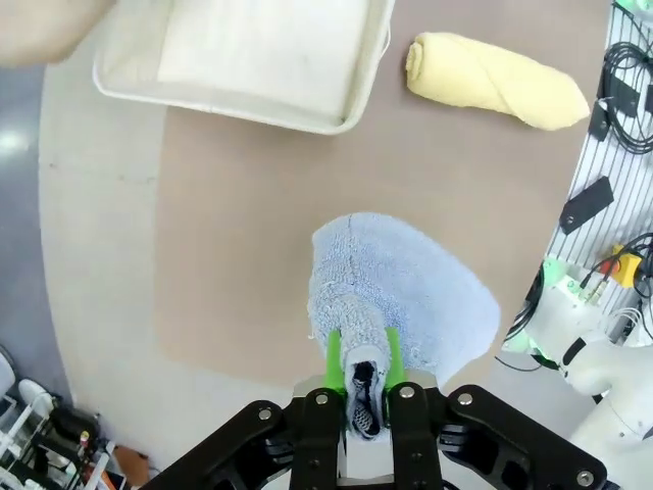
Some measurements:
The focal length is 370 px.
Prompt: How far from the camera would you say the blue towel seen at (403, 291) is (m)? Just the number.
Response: 0.178

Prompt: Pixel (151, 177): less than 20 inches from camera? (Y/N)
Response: N

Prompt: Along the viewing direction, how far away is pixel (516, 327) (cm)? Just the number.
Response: 71.1

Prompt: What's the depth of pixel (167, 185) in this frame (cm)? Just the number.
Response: 48.8

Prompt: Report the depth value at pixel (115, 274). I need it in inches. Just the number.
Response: 61.3

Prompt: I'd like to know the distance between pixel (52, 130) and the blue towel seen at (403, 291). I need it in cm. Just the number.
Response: 177.5

